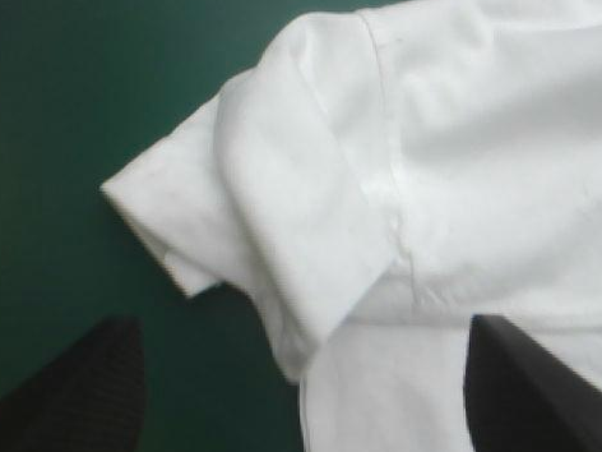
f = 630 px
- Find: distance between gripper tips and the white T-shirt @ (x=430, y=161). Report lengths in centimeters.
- 14.8 cm.
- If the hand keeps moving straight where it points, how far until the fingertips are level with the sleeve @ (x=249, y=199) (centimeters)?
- 10.4 cm.
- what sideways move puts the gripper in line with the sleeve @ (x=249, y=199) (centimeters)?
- Left by 1.9 cm.
